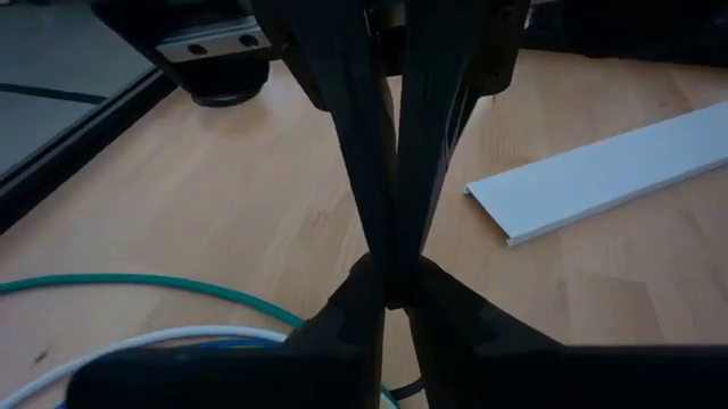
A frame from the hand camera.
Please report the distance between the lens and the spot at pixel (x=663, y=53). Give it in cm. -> Approximately 34.0 cm
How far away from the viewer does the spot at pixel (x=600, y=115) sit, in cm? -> Approximately 28.6 cm
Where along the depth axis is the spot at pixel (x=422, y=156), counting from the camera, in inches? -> Approximately 3.1 in
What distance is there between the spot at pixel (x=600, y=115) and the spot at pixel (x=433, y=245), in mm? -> Approximately 190 mm
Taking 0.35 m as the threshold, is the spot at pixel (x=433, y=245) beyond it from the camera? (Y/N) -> N
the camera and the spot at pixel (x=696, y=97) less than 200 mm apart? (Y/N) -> N
